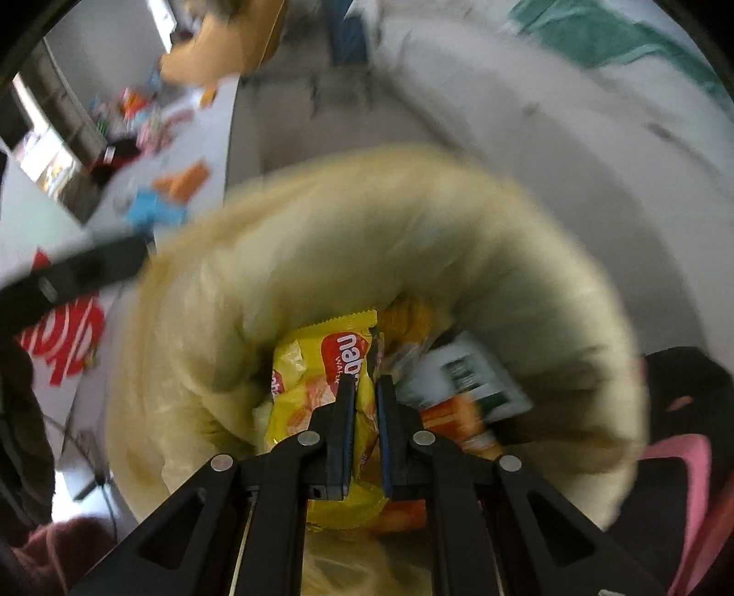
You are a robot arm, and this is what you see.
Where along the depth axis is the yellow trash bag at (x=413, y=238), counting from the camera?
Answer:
~0.137 m.
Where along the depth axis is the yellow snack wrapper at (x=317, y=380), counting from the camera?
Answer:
~0.130 m.
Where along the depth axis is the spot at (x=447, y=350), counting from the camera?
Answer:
~0.190 m.
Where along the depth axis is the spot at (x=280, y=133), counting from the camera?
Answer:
~1.040 m.
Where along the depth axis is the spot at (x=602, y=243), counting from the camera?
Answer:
~0.362 m.
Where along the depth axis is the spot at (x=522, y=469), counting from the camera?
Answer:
~0.061 m.
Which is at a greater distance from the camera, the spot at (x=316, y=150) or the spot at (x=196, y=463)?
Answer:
The spot at (x=316, y=150).
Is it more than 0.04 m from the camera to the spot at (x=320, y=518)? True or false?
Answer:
True.
